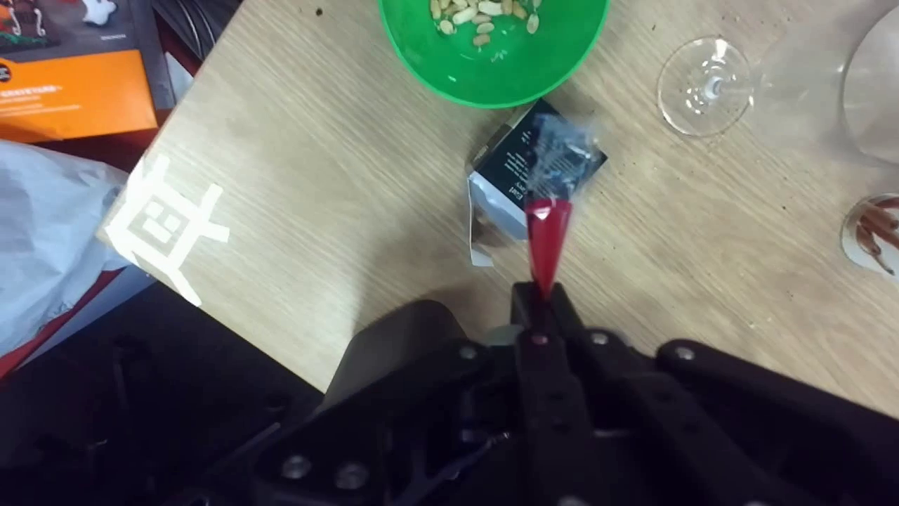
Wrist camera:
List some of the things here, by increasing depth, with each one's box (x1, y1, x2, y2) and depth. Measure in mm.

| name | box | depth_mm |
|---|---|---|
| black cardboard box | [468, 99, 607, 266] | 382 |
| green bowl | [379, 0, 610, 108] | 400 |
| clear wine glass | [657, 37, 753, 137] | 433 |
| white plastic bag | [0, 141, 128, 356] | 518 |
| orange box | [0, 0, 171, 143] | 530 |

